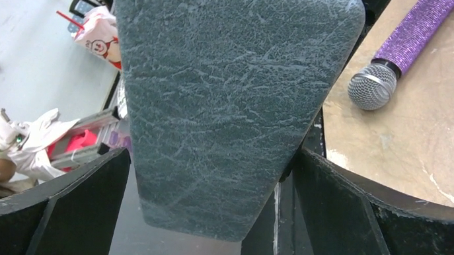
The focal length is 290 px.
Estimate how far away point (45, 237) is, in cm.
7.6
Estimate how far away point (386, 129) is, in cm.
34.4
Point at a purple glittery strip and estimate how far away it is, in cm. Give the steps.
Pixel: (402, 46)
Edge pixels: (418, 1), (443, 20)
Size in pixels = √((443 - 418)² + (20 - 1)²) = 31 px
Physical size ≈ 3.8 cm
Depth = focal length · physical size / size in pixels = 290 · 3.8 / 31 = 35.5 cm
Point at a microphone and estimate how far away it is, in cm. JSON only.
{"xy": [371, 88], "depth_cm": 33.5}
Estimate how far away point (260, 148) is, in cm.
11.1
